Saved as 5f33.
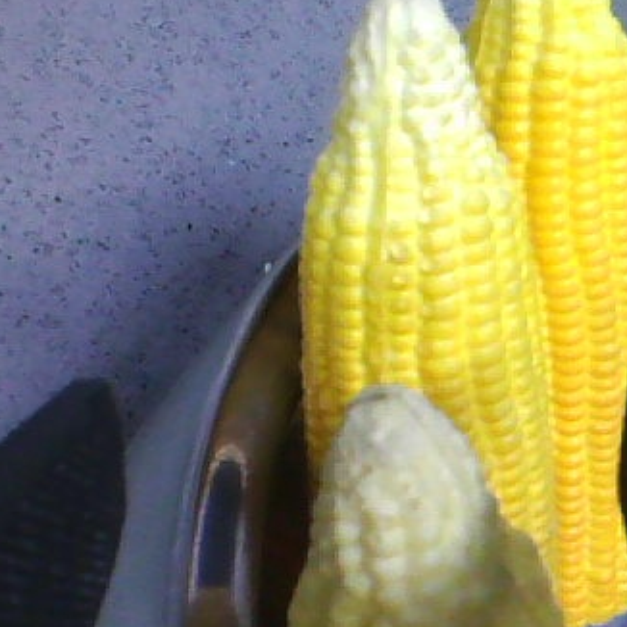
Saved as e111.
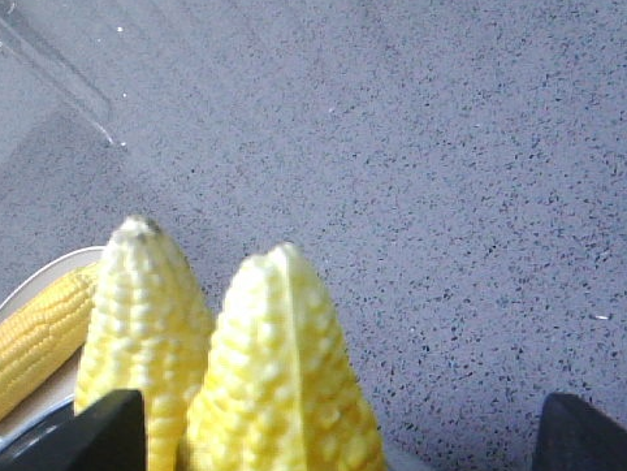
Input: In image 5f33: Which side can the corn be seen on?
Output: Right.
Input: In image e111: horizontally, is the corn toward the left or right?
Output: Left.
